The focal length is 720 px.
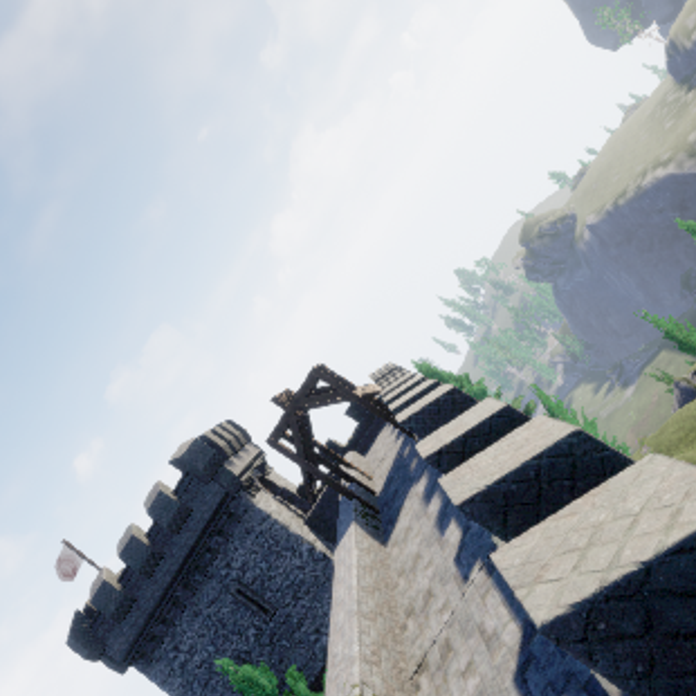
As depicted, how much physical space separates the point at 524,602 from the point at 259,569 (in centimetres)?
3255

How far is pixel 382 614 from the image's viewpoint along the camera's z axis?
15.1 meters

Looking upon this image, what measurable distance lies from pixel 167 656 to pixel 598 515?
114ft

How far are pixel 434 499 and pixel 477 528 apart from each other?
15.4ft

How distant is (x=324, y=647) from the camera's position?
35.3 metres

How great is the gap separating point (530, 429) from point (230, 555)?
29709mm

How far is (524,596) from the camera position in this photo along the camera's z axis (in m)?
4.58

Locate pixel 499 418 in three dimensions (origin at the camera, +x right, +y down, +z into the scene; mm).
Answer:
(1844, 865, 10171)

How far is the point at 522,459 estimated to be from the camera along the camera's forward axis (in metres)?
7.26

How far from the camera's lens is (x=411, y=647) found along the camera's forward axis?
13676mm

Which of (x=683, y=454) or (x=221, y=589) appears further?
(x=683, y=454)

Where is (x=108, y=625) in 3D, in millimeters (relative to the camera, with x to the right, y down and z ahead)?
(-11793, 13299, 34777)

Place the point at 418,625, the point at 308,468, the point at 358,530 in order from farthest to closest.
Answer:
the point at 308,468, the point at 358,530, the point at 418,625

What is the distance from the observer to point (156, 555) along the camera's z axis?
113 ft

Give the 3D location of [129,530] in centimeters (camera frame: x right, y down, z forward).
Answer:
(-1094, 890, 3494)

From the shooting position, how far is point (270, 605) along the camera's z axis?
35.3 m

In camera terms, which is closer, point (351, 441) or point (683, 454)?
point (683, 454)

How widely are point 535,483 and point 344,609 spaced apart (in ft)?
29.8

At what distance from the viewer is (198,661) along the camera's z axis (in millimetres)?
35300

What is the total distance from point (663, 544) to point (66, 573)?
43595 mm

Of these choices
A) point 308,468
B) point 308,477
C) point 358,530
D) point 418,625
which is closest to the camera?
point 418,625

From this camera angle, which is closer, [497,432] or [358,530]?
[497,432]

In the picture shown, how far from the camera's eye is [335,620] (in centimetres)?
1534
